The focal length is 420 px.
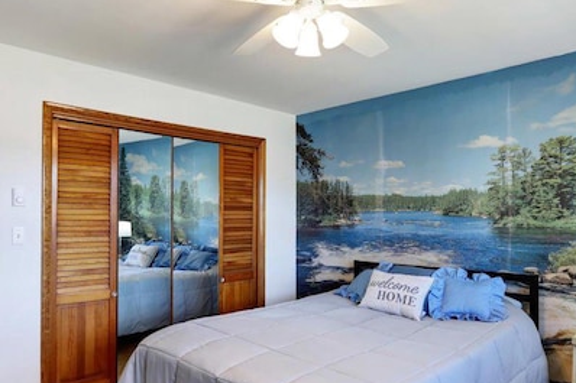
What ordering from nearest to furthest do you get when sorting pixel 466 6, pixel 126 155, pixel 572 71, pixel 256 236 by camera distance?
pixel 466 6
pixel 572 71
pixel 126 155
pixel 256 236

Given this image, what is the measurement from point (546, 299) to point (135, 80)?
3.43 m

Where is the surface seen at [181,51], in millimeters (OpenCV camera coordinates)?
(-693, -915, 2866)

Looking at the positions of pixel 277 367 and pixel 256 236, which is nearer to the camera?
pixel 277 367

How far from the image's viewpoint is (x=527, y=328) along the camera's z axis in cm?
262

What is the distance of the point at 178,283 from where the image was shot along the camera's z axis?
3682 millimetres

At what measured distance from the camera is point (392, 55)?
2.90 metres

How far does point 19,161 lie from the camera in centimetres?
286

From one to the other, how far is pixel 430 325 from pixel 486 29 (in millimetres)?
1792

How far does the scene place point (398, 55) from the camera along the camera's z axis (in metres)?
2.89

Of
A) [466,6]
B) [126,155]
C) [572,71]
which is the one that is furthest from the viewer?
[126,155]

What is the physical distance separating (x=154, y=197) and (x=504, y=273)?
9.17 feet

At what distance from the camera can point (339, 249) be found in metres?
4.19

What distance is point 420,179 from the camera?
3.60m

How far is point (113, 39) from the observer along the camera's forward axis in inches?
106

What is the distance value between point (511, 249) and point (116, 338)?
3055 millimetres

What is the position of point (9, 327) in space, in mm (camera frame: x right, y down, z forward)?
(-1790, 883, 2751)

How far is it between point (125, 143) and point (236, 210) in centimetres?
120

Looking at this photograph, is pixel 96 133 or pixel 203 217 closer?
pixel 96 133

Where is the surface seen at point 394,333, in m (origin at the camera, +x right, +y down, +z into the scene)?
(0.62, 0.83, 2.41)

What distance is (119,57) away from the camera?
2992mm

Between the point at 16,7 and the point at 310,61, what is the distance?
1.73 metres

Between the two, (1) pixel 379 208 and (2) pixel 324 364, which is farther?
(1) pixel 379 208
